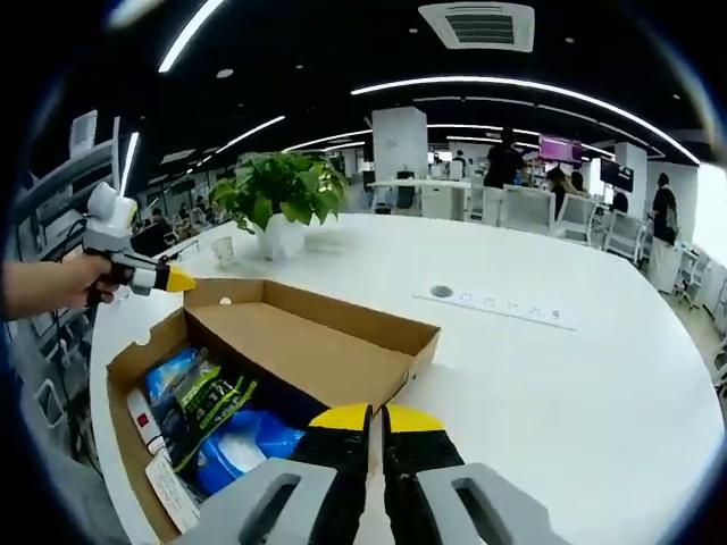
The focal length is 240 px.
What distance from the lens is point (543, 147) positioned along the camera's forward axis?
6.752 feet

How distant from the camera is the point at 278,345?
8.62 inches

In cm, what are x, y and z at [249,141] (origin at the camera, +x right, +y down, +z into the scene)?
(-311.4, -375.7, 454.6)

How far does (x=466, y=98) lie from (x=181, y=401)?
5.75 m

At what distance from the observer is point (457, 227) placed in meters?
0.81

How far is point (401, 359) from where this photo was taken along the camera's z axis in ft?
0.83

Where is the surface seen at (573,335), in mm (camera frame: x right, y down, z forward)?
(307, 68, 273)

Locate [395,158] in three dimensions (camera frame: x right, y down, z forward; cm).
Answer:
(50.1, -305.7, 490.1)

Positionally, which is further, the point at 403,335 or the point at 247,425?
the point at 403,335

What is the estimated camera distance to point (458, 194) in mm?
2793

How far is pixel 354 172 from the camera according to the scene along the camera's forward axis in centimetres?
533.7

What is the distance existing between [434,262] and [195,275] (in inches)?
27.31

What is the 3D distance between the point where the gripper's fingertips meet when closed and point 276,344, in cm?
14.2

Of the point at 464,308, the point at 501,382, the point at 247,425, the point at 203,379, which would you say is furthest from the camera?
the point at 464,308

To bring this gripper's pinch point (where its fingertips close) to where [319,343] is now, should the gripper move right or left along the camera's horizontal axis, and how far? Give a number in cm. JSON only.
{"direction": "left", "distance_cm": 7.1}

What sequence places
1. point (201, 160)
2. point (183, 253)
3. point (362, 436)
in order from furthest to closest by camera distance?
point (201, 160), point (183, 253), point (362, 436)

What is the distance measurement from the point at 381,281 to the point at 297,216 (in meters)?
0.26

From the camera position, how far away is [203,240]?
106.4cm

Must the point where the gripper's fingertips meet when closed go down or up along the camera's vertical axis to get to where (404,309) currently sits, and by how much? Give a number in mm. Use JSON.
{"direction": "up", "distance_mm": 27}

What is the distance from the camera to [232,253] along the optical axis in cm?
63.8

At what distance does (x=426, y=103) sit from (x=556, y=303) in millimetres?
5805

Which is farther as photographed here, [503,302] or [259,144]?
[259,144]

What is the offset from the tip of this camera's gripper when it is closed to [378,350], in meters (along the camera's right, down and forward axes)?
(-0.006, 0.012, 0.142)

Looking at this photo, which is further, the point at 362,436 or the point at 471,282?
the point at 471,282

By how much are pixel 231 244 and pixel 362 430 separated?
0.72m

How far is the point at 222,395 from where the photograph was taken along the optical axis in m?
0.17

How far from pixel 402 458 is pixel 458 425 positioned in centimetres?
17.0
